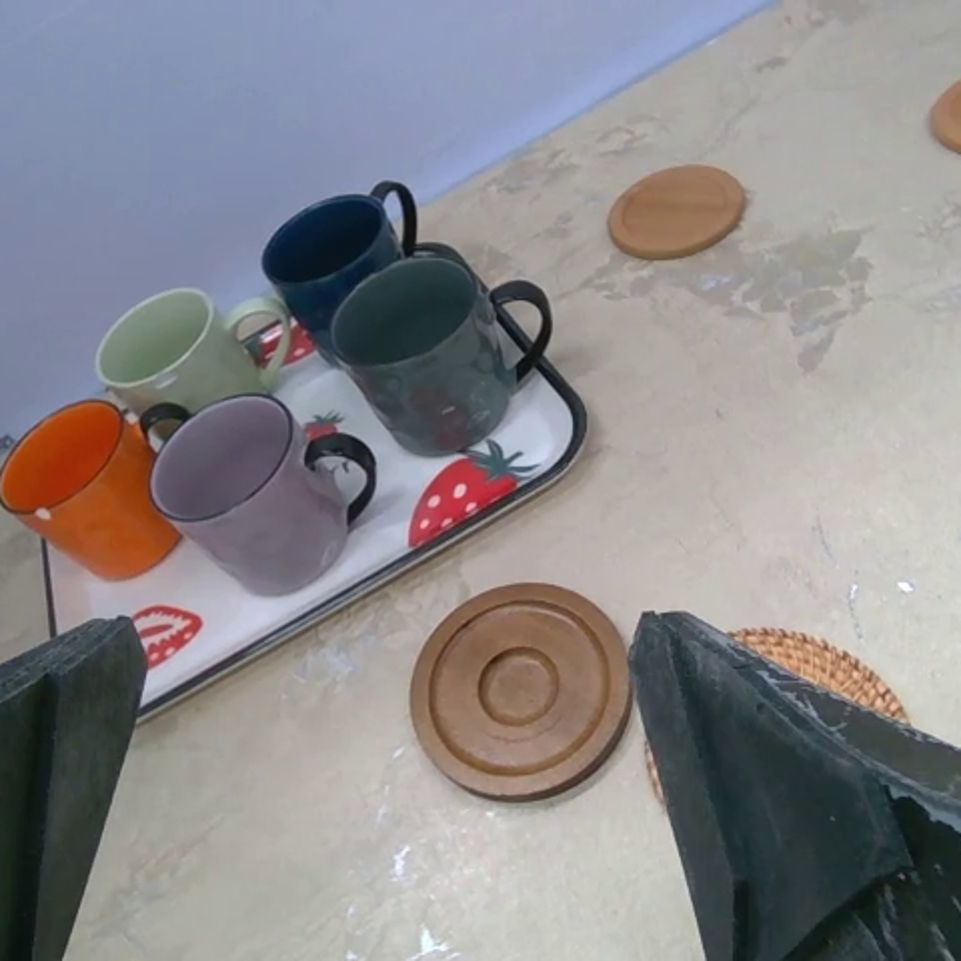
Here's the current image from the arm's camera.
Measure how far the tray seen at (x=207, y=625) is from the gripper's fingertips. (Unit: mm)
about 393 mm
